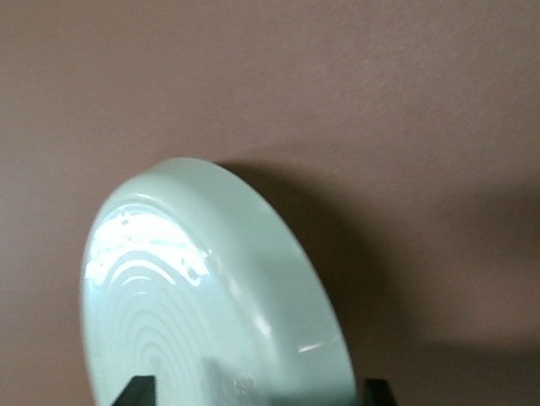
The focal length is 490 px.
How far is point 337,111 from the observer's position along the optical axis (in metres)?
0.187

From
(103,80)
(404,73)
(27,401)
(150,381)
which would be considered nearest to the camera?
(150,381)

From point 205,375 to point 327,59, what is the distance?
12.3cm

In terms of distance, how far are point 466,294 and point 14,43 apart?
0.883 feet

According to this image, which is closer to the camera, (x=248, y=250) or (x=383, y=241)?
(x=248, y=250)

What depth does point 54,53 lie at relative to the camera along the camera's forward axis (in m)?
0.267

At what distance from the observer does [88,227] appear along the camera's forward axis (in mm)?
276

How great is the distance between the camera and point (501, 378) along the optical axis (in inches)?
6.73

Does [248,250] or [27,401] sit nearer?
[248,250]

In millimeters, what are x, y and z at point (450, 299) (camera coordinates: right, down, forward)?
(68, 36, 179)

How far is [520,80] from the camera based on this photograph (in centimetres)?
15.1

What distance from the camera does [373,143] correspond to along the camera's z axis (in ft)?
0.600

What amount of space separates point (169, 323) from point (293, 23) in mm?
127

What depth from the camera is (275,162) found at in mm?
204

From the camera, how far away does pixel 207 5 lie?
21.7cm

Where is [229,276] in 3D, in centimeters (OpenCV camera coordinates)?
(-1.3, 2.3, 15.5)

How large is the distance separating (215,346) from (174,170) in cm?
6.5

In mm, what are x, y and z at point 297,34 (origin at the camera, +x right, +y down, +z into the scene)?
(11, -67, 197)

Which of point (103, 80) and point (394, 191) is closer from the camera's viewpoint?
point (394, 191)

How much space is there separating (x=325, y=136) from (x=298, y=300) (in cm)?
6.9

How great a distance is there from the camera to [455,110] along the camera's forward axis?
16.3 cm

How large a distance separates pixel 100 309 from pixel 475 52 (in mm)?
178

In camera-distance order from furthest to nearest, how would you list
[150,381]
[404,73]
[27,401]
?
1. [27,401]
2. [404,73]
3. [150,381]
